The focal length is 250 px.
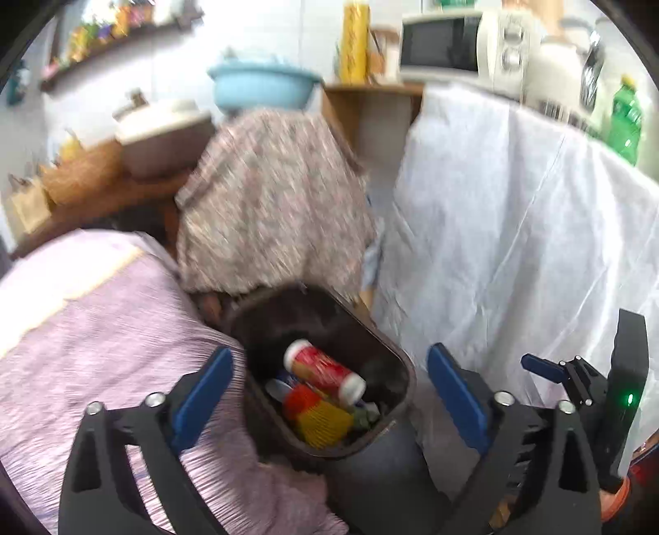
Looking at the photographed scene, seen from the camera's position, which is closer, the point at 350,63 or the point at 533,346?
the point at 533,346

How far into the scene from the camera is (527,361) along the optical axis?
0.644ft

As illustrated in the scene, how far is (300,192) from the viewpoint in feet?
2.095

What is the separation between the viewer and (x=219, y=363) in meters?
0.096

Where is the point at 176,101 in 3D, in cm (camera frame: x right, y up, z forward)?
(-35.9, 40.8, 39.8)

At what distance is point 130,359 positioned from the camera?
15.6 centimetres

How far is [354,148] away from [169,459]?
1213 millimetres

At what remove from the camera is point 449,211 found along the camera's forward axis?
42.0cm

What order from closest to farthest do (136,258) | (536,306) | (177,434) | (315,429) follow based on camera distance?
(177,434) → (136,258) → (536,306) → (315,429)

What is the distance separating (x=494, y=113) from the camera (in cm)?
29.6

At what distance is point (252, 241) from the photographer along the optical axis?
2.236ft

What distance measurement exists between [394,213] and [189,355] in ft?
1.805

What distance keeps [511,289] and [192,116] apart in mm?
731

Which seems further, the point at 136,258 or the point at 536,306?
the point at 536,306

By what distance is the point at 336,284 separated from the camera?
35.94 inches

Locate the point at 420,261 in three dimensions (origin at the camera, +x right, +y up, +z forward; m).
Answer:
(0.194, 0.032, 0.520)

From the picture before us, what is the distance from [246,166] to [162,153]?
0.212 metres

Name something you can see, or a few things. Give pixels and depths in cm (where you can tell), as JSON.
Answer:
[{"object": "yellow foam net", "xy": [325, 423]}, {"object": "floral cloth", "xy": [271, 214], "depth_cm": 65.6}, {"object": "brown trash bin", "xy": [398, 362], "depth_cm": 36.0}, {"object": "orange net", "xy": [299, 401]}, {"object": "microwave", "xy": [445, 45]}, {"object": "purple striped cloth", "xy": [102, 329]}]
